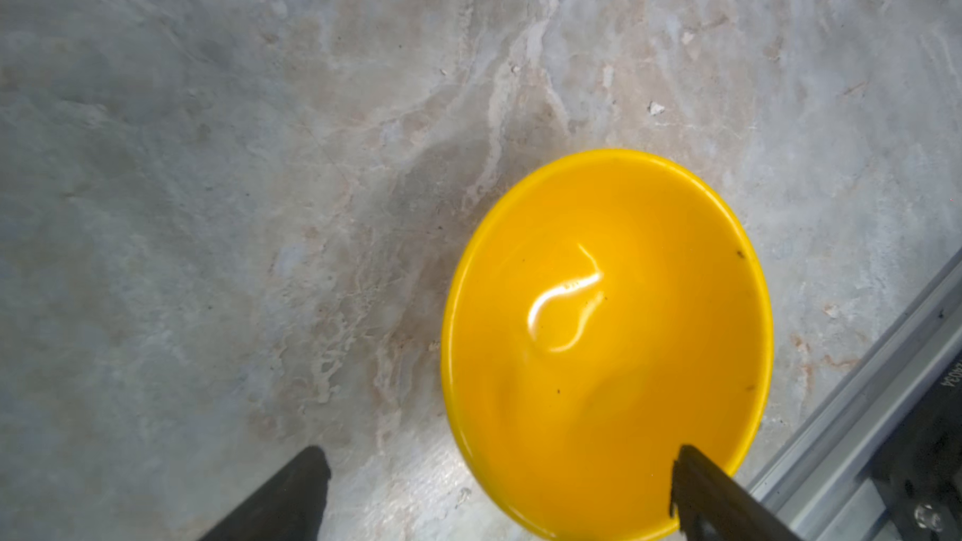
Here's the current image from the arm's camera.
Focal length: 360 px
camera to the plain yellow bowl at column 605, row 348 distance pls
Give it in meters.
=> around 0.146 metres
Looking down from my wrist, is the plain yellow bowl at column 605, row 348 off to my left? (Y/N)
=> N
